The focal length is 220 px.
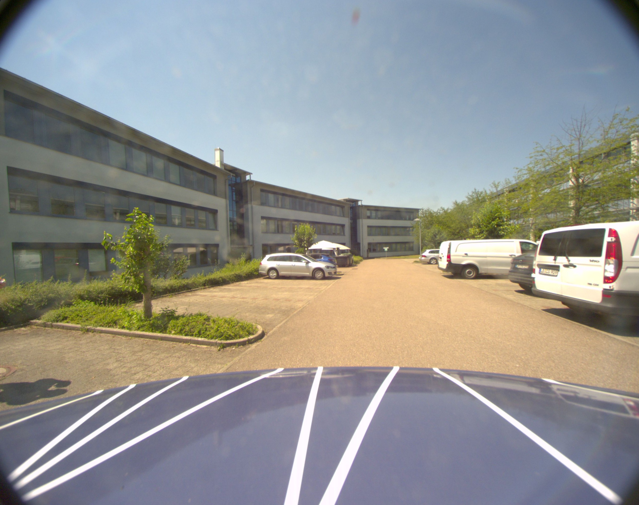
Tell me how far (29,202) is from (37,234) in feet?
4.82

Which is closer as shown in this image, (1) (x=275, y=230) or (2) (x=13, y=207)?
(2) (x=13, y=207)

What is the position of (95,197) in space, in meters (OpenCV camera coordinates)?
(-12.58, -3.22, 12.52)

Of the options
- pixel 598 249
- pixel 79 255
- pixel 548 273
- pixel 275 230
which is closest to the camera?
pixel 598 249

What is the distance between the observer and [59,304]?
5.29 metres

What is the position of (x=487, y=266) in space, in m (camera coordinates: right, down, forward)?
(7.63, 0.54, 10.27)

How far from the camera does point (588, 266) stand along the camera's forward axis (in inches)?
153

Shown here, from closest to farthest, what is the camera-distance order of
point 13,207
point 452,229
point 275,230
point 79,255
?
point 13,207
point 79,255
point 275,230
point 452,229

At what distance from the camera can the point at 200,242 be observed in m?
19.1

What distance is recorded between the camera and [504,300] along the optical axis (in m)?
6.88

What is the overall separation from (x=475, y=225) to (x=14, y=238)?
73.6 feet

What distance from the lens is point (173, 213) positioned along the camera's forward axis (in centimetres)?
1701

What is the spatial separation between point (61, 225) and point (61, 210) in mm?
821

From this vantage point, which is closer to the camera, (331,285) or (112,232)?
(331,285)

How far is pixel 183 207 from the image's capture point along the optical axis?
17.6 m

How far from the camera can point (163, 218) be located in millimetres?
16137

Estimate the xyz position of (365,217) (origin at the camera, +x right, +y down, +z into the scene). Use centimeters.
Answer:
(846, -713, 4233)

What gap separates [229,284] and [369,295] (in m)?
6.98

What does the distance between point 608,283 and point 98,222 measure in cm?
1917

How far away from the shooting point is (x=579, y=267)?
160 inches

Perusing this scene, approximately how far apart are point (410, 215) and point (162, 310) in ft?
158

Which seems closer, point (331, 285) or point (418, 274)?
point (331, 285)

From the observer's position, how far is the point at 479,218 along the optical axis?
13.0m
